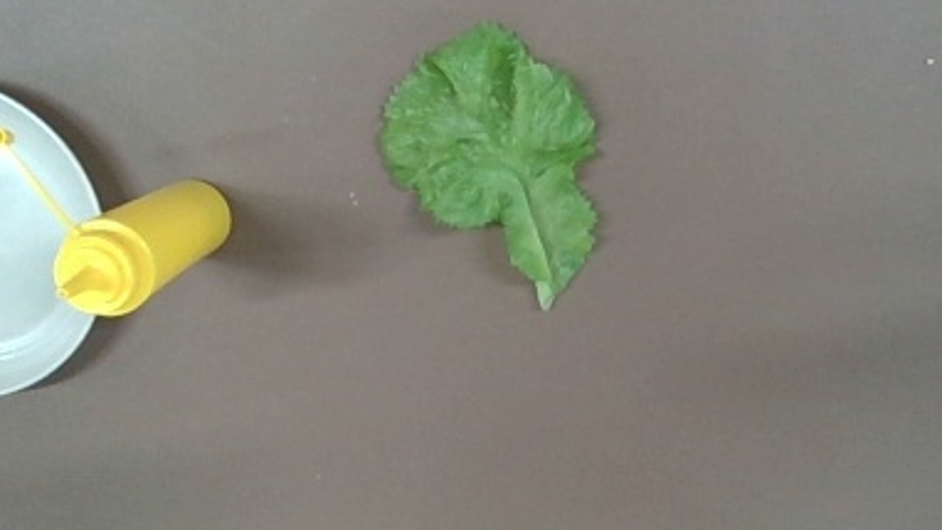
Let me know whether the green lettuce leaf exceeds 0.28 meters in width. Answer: No.
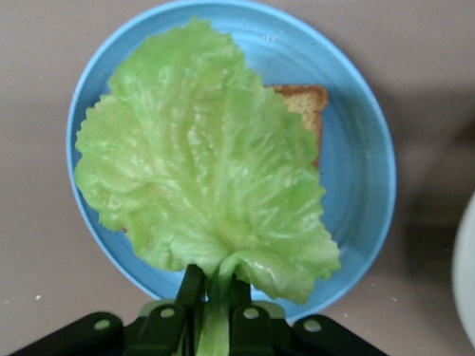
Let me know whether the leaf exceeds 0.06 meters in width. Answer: Yes.
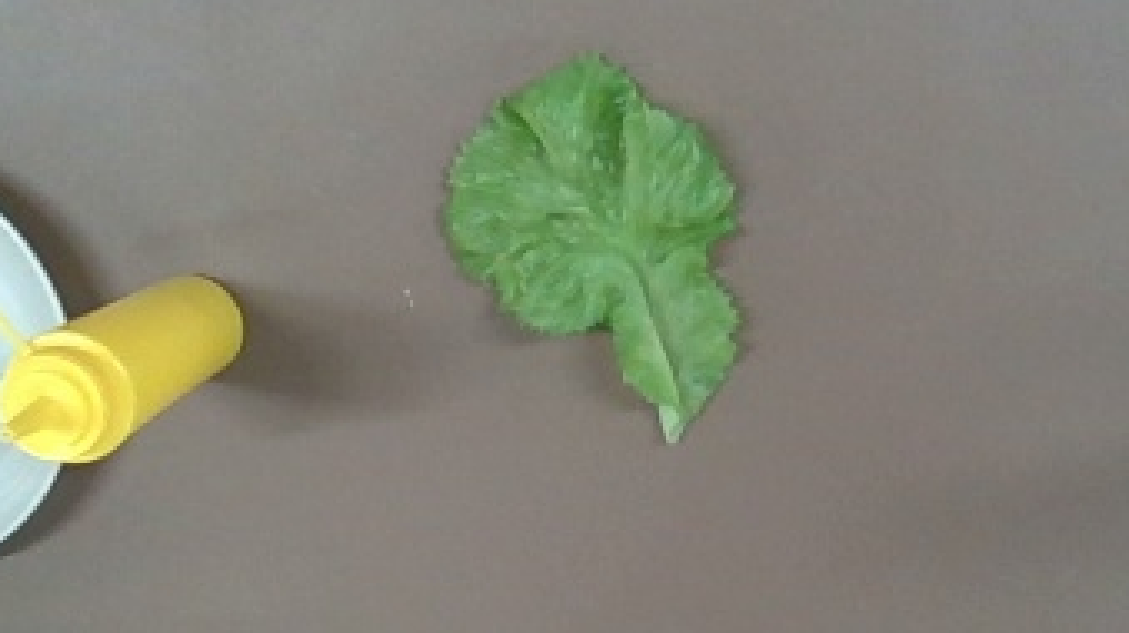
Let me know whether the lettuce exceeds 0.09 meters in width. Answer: Yes.
